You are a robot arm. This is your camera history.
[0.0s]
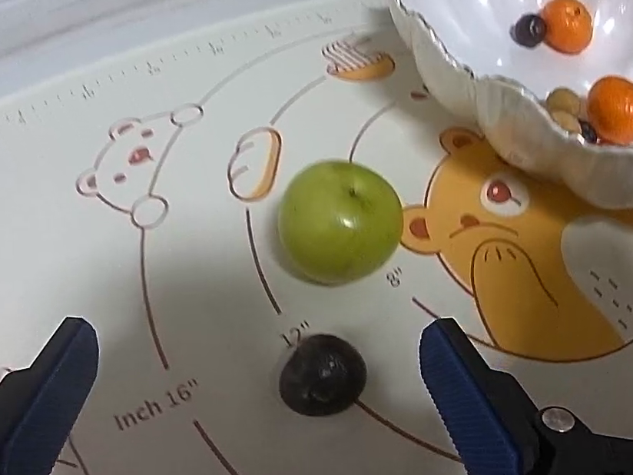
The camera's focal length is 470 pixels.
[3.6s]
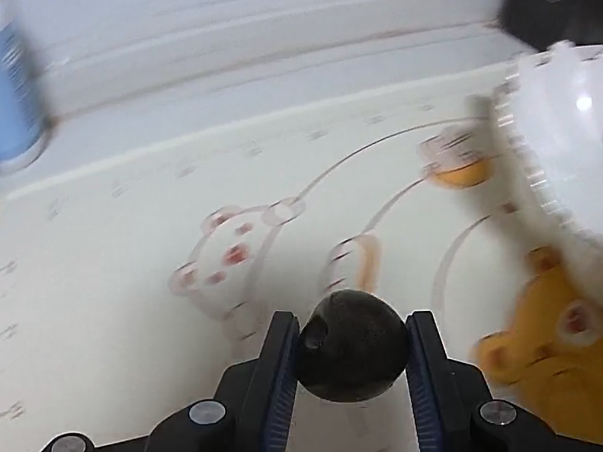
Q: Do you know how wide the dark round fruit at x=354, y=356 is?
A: 0.027 meters
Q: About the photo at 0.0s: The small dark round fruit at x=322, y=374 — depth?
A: 0.144 meters
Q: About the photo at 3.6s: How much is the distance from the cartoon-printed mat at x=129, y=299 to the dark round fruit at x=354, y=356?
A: 0.173 meters
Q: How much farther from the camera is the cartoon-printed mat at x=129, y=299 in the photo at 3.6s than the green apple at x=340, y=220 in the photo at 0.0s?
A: 0.065 meters
